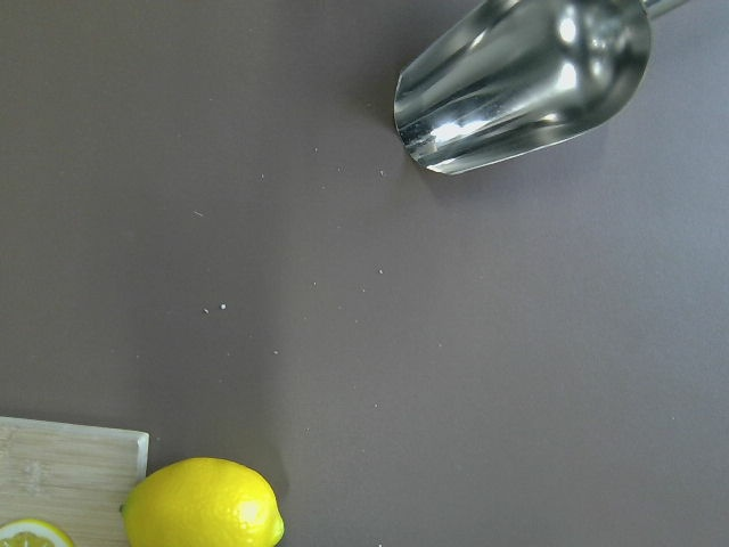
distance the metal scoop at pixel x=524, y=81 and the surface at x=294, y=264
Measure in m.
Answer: 0.173
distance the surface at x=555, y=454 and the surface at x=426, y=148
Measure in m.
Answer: 0.220
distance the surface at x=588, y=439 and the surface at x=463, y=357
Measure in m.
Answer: 0.103
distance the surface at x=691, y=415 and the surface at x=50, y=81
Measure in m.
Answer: 0.471
